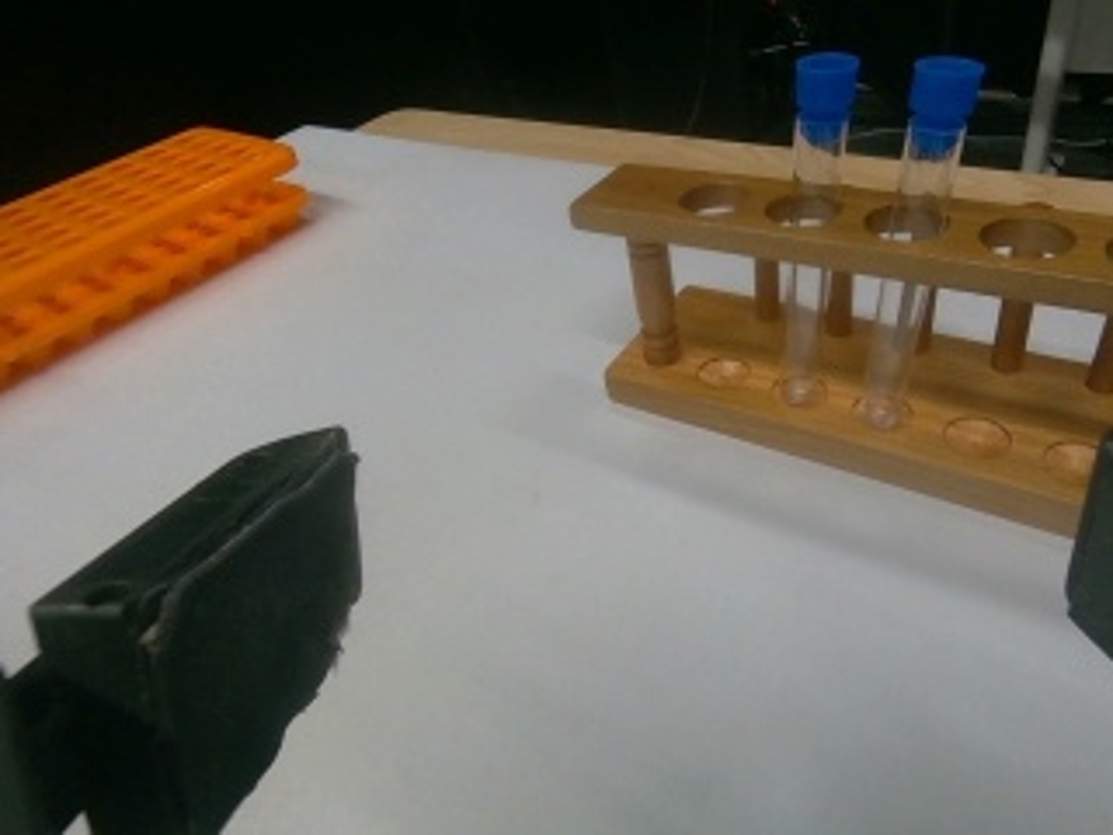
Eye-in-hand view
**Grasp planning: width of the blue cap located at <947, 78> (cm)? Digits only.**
1.6

